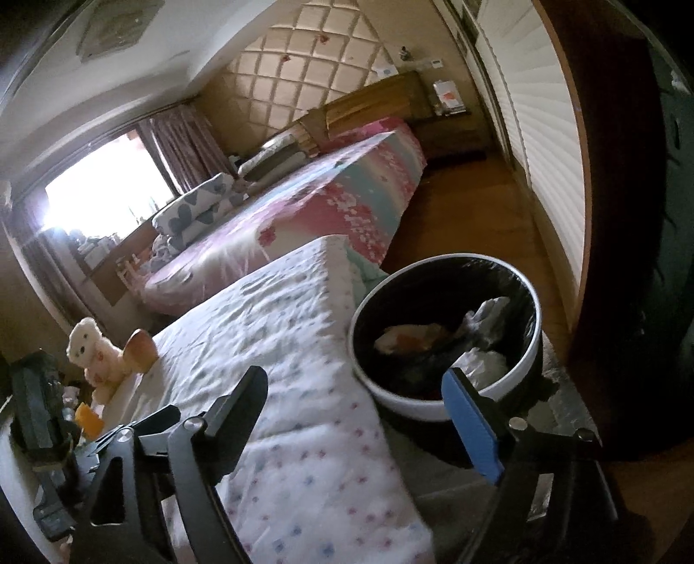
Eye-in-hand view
estimated depth of the spot at <272, 182>: 189cm.
camera depth of the orange-and-white wrapper at <412, 336>: 31cm.
depth at the spot at <339, 410>: 20cm.
the spot at <574, 294> distance from viewpoint: 53cm.
